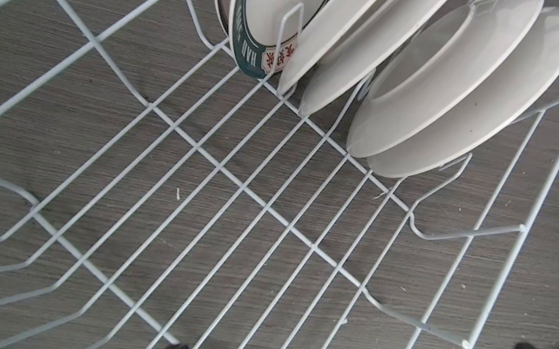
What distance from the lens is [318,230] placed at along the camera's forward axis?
0.295 meters

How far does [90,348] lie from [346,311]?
0.617 ft

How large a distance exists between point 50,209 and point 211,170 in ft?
0.408

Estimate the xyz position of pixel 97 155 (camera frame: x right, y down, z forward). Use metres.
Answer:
(-0.149, -0.015, 0.313)

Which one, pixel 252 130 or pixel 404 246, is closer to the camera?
pixel 404 246

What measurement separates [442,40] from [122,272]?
286 mm

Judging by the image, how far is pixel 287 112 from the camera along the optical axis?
1.079 feet

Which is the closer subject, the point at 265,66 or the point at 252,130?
the point at 265,66

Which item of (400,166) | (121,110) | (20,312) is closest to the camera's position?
(400,166)

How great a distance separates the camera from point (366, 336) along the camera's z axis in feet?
0.887

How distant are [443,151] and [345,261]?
0.138 meters

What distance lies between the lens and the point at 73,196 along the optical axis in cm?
30.5

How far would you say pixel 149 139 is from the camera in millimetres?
319

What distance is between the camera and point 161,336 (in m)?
0.271

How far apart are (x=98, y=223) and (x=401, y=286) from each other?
26.1cm

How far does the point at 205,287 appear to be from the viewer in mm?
282

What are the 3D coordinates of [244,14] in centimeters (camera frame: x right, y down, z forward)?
(-2.1, -10.5, 24.1)

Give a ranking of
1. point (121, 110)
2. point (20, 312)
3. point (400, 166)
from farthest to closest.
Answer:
point (121, 110) → point (20, 312) → point (400, 166)

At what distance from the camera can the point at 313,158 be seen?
12.39 inches

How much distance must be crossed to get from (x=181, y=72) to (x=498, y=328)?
14.92 inches

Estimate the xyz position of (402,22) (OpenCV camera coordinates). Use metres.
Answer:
(0.076, -0.088, 0.192)

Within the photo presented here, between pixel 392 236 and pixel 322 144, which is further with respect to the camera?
pixel 322 144

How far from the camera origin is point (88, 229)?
0.974ft
